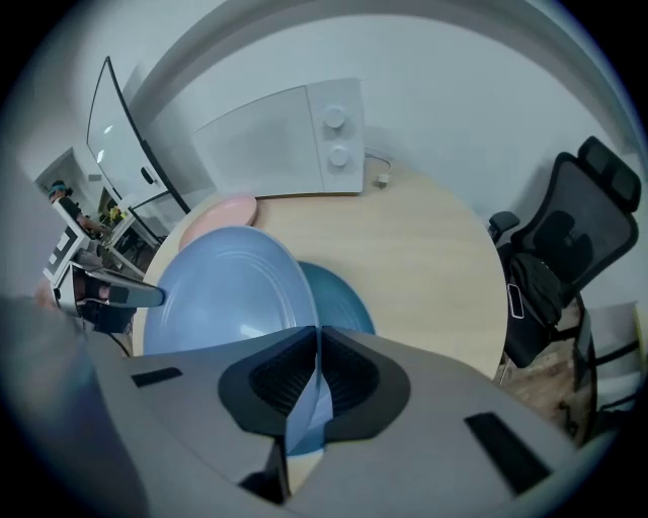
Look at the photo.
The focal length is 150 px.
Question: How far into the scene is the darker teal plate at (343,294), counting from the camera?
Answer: 216 mm.

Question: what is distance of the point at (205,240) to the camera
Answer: 159 mm.

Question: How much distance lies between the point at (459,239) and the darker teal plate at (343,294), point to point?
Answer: 256 mm.

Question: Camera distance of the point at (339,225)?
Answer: 312 mm.

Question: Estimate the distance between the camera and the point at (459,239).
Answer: 241 mm.

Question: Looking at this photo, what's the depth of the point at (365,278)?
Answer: 228 mm.

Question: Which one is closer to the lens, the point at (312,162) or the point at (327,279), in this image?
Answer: The point at (327,279).

